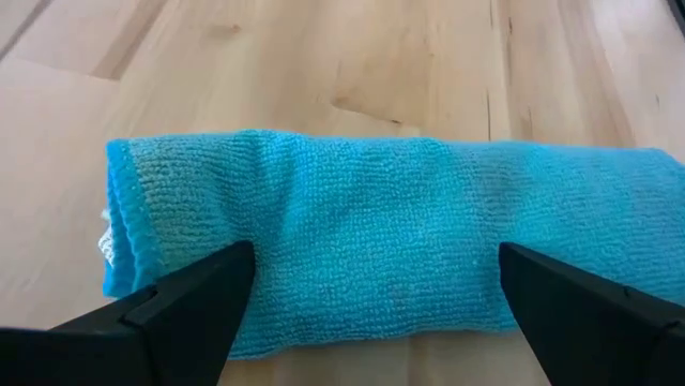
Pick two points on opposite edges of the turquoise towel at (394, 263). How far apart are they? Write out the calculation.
Actual size ≈ 6.3 cm
Endpoints: (394, 138), (394, 336)
Size in the image = 336 - 138 = 198 px
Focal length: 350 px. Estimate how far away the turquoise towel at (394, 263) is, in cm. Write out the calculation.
Depth = focal length × actual size / size in the image = 350 × 6.3 / 198 = 11.1 cm
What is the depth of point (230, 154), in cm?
10.3
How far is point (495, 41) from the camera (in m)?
0.195
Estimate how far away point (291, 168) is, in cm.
10.8
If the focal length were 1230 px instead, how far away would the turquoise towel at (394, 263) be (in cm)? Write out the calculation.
Depth = focal length × actual size / size in the image = 1230 × 6.3 / 198 = 39.1 cm
